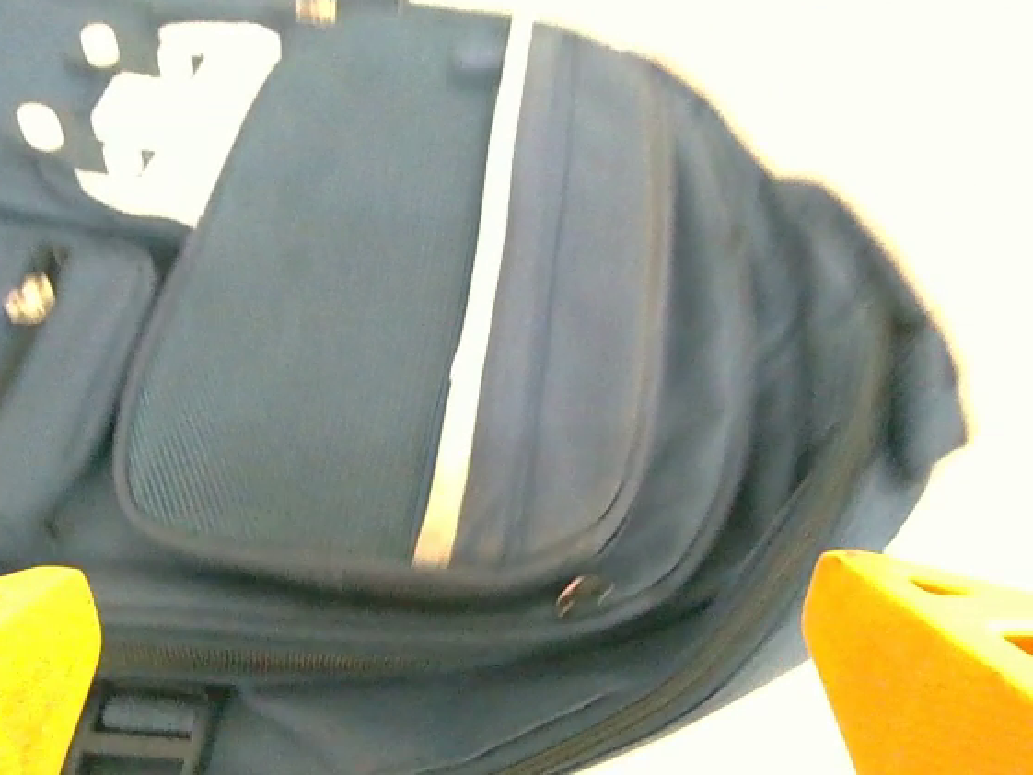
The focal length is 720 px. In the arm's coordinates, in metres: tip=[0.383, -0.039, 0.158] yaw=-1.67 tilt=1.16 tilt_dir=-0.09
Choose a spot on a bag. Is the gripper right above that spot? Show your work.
Bag: pixel (510, 398)
Where the gripper would land: (450, 760)
Offset right in the image ≈ 0.019 m
Offset up in the image ≈ 0.083 m
Image right, in the arm's axes = (cos(yaw), sin(yaw)) = (cos(-1.67), sin(-1.67)) = (-0.099, -0.995)
Image up, in the arm's axes = (-sin(yaw), cos(yaw)) = (0.995, -0.099)
Move = offset right · image right + offset up · image up = 0.019 · (-0.099, -0.995) + 0.083 · (0.995, -0.099) = (0.081, -0.027) m
New position = tip + move = (0.383, -0.039) + (0.081, -0.027) = (0.464, -0.066) m
Length of the move = √(0.081² + (-0.027)²) = 0.085 m
Lined up (within 0.02 m)? 0.085 ≥ 0.02, so no
